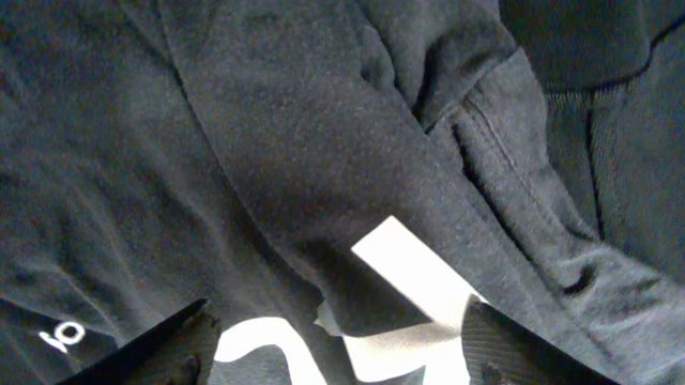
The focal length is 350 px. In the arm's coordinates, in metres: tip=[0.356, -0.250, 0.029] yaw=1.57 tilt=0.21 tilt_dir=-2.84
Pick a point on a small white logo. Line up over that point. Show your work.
Small white logo: at (62, 340)
Going straight down, the gripper lands at: (340, 308)
Gap right in the image ≈ -0.105 m
Gap up in the image ≈ -0.029 m
Image right, in the arm's axes = (cos(yaw), sin(yaw)) = (cos(1.57), sin(1.57)) = (0.001, 1.000)
Image up, in the arm's axes = (-sin(yaw), cos(yaw)) = (-1.000, 0.001)
Move = gap right × image right + gap up × image up = -0.105 × (0.001, 1.000) + (-0.029) × (-1.000, 0.001) = (0.029, -0.105) m
New position = tip + move = (0.356, -0.250) + (0.029, -0.105) = (0.385, -0.355) m
Distance to move = √(0.029² + (-0.105)²) = 0.109 m
Lined up already (within 0.02 m)? 0.109 ≥ 0.02, so no
